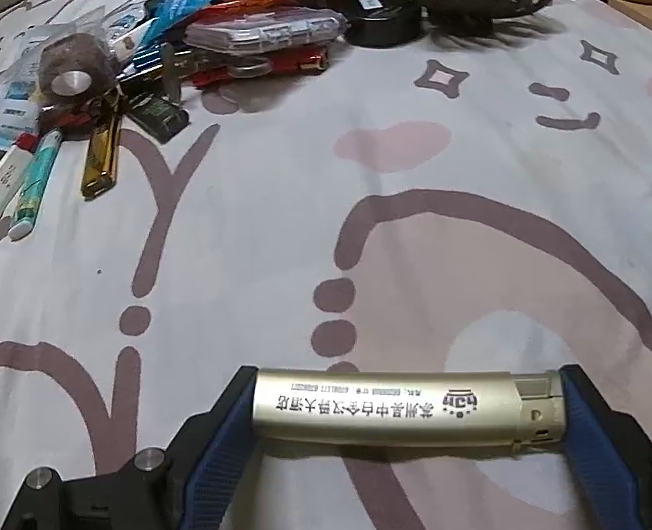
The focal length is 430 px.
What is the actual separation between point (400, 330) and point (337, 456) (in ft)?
0.137

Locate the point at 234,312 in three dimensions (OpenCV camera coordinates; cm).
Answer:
(-3.1, 1.5, 13.9)

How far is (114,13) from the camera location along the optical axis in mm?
343

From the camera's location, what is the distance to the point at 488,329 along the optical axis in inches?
4.67

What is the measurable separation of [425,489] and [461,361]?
38 mm

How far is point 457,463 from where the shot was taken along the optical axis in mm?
100

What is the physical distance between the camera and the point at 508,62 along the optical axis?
18.6 centimetres

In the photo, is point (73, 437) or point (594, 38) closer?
point (73, 437)

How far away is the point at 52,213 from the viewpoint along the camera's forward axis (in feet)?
0.631

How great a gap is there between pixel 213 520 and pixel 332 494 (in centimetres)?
3.7

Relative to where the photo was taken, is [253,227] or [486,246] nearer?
[486,246]

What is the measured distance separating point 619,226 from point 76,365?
0.208 m

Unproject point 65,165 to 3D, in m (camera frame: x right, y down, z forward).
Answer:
(-0.157, -0.056, 0.214)

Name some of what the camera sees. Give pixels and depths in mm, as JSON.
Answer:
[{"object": "gold lighter", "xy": [407, 410], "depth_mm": 100}, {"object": "patterned bedsheet", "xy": [480, 173], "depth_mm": 150}]

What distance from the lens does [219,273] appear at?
14.8cm

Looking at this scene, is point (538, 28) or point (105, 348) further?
point (538, 28)

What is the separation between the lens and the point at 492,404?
95 mm

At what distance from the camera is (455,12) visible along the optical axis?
19.8cm
